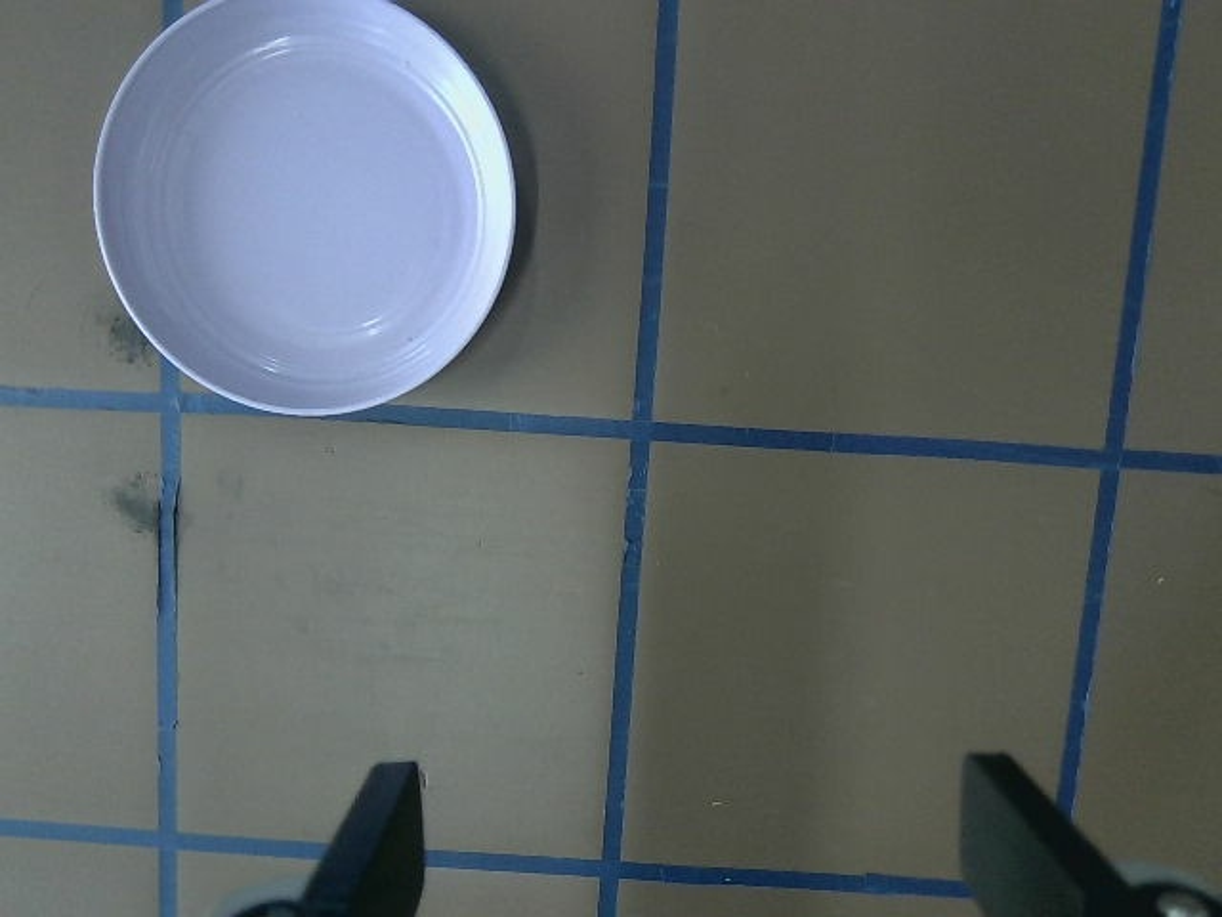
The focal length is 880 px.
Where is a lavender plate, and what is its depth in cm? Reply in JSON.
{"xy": [306, 201], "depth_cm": 43.6}
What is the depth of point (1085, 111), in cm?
43.0
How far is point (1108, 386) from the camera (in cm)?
44.6
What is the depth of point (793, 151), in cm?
43.4
